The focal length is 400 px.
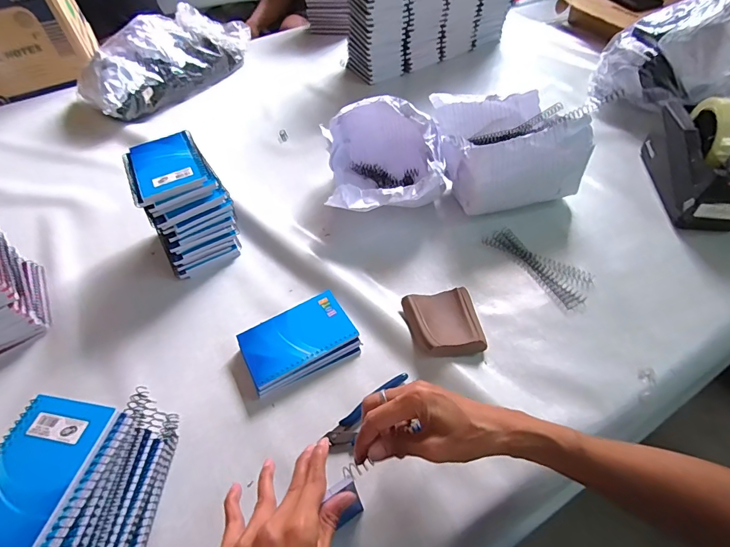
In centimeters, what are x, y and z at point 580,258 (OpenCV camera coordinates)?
(30.3, -2.1, 57.0)

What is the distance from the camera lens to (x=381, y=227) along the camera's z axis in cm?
64.9

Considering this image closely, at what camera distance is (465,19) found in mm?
976

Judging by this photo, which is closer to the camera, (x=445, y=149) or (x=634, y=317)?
(x=634, y=317)

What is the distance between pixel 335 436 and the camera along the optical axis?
16.76 inches

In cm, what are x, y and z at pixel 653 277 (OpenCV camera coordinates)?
(37.5, 0.6, 53.0)

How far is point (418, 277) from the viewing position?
565 millimetres

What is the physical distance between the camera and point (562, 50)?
1.01 m

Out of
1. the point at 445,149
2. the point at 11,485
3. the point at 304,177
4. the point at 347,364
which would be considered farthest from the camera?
the point at 304,177

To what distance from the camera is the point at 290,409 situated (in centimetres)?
45.5

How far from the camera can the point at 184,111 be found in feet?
3.03

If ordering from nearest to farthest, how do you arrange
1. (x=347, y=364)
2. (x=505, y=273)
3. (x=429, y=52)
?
1. (x=347, y=364)
2. (x=505, y=273)
3. (x=429, y=52)

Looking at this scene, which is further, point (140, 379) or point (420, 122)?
point (420, 122)

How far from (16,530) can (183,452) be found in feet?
0.50

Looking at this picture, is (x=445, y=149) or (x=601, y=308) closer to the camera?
(x=601, y=308)

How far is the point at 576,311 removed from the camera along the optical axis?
1.685 ft

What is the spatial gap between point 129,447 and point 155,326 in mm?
217

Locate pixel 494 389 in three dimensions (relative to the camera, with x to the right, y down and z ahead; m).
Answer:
(0.144, 0.129, 0.451)

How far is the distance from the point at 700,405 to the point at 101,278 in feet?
5.27

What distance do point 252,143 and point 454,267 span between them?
1.627ft

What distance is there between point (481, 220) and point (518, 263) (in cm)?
9.5

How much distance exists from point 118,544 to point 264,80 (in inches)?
38.86

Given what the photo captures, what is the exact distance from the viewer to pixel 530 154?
0.56 m
